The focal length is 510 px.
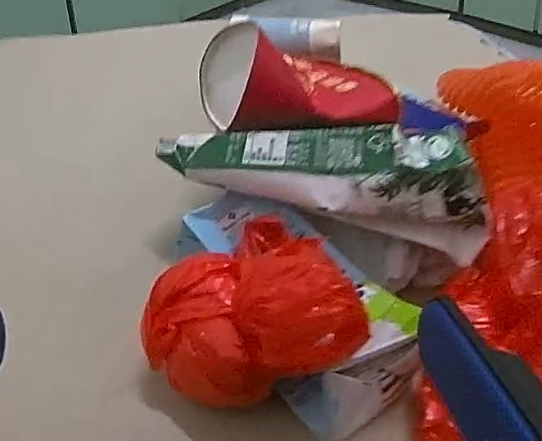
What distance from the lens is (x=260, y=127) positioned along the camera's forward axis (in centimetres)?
22.5

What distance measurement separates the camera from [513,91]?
0.219 meters

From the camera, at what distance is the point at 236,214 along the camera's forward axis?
8.71 inches

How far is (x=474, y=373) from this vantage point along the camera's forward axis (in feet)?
0.293

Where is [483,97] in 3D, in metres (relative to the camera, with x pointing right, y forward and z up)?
(0.115, 0.247, 0.063)

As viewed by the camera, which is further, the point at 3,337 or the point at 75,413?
the point at 75,413

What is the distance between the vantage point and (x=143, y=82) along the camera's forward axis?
15.96 inches

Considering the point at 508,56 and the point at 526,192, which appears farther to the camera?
the point at 508,56

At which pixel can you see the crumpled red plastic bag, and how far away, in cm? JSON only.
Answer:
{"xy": [251, 333], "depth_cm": 14.8}

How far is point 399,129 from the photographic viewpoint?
19.1 cm

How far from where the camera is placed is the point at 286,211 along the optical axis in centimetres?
22.3

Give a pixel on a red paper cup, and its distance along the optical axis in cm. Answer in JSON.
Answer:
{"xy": [292, 90], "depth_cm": 22.1}

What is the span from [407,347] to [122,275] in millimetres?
136

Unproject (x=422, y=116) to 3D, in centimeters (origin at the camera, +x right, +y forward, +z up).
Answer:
(7.9, 25.0, 5.2)

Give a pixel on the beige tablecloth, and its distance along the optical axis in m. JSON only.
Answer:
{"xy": [14, 201], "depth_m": 0.277}

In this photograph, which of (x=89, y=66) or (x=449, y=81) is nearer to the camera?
(x=449, y=81)

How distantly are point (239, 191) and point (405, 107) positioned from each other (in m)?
0.104

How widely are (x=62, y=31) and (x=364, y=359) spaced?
1.739 m

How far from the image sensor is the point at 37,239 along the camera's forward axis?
0.823 ft

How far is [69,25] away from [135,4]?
0.305m

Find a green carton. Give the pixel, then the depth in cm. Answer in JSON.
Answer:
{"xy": [309, 152], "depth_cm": 20.5}
